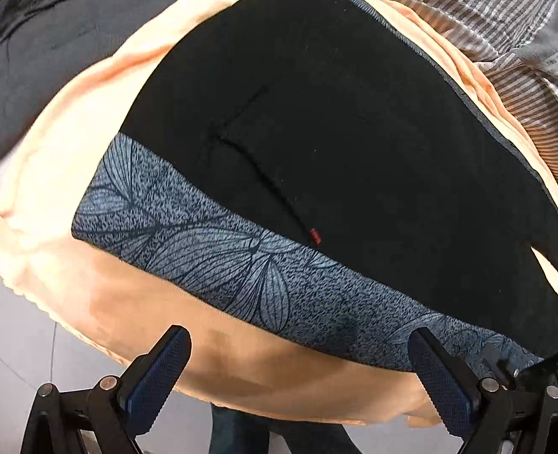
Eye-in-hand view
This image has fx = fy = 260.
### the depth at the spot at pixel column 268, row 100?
about 13.8 cm

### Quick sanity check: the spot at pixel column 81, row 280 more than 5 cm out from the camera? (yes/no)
yes

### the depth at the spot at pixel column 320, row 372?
about 15.7 cm

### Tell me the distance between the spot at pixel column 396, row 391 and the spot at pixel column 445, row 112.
about 27.0 cm

